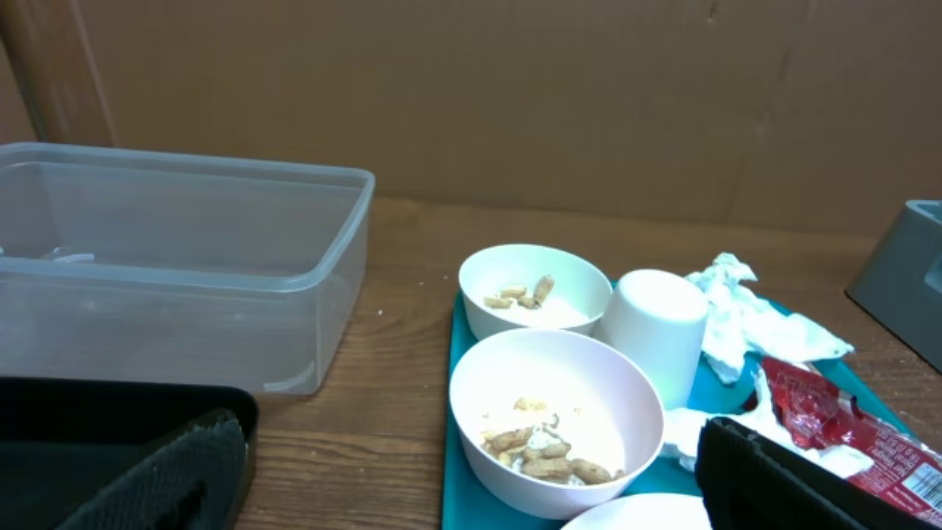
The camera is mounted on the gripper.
[request] For a robot that picked up the teal tray @ (486, 508), which way would it carry it to reach the white napkin @ (746, 329), left or right in the frame?
[reply] Right.
[request] Moving the teal tray @ (486, 508) toward the white napkin @ (746, 329): up or down, as seen in the picture?
[reply] Up.
[request] Which is true of the teal tray @ (486, 508) compared with the white napkin @ (746, 329): it is farther from the camera, or it is closer to the camera?
[reply] Closer.
